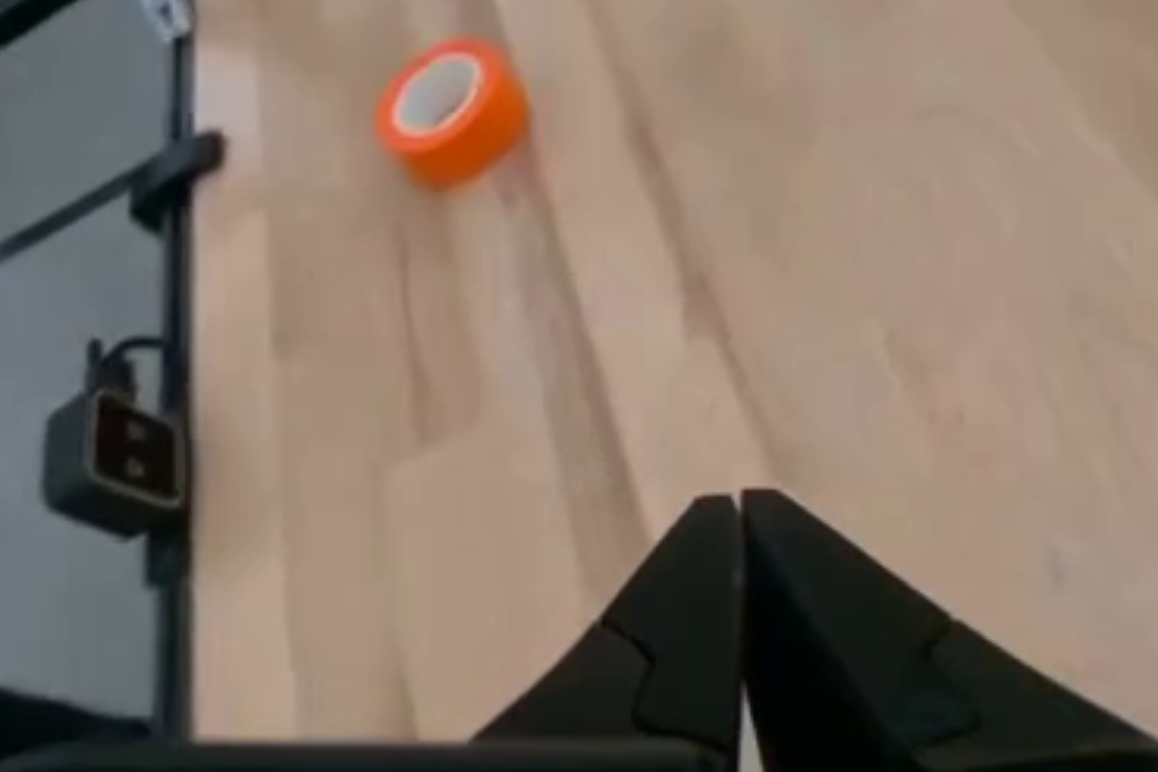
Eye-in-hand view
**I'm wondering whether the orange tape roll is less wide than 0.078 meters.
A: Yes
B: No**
A

